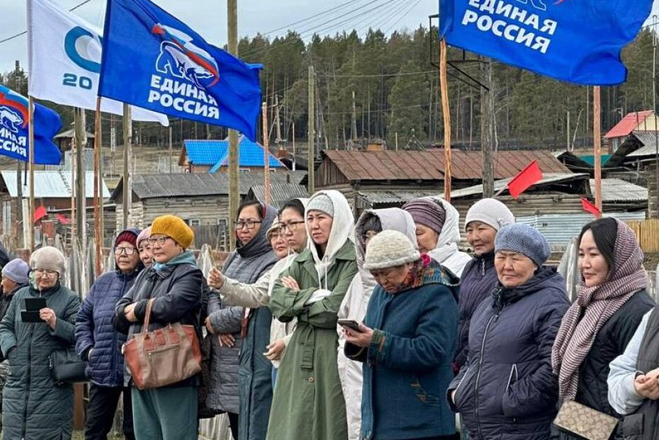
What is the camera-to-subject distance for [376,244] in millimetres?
5676

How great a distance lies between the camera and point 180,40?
11081mm

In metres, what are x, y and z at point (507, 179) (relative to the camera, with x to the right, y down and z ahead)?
(6.13, -1.38, 42.74)

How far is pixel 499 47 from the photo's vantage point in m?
7.61

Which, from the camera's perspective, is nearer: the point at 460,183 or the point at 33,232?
the point at 33,232

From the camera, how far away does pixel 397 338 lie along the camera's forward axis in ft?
18.3

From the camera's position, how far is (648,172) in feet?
134

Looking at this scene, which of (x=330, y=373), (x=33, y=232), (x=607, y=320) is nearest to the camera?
(x=607, y=320)

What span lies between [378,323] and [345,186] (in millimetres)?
41004

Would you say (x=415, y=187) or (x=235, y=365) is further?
(x=415, y=187)

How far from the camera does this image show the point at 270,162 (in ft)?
224

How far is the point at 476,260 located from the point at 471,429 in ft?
3.82

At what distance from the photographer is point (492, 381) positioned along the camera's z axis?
5.20 metres

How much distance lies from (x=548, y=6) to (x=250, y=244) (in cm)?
234

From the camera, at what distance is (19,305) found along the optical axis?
8639 mm

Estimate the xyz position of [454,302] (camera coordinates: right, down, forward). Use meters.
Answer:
(0.59, 0.39, 5.82)

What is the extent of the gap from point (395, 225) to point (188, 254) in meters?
2.13

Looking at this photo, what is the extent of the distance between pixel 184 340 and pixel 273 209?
1005mm

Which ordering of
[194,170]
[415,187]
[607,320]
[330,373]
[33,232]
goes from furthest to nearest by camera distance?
[194,170]
[415,187]
[33,232]
[330,373]
[607,320]

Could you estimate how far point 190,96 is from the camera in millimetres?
11061

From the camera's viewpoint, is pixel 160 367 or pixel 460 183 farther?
pixel 460 183

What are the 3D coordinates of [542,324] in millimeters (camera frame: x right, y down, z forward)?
(889, 437, 5172)

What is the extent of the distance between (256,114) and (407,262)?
564 centimetres
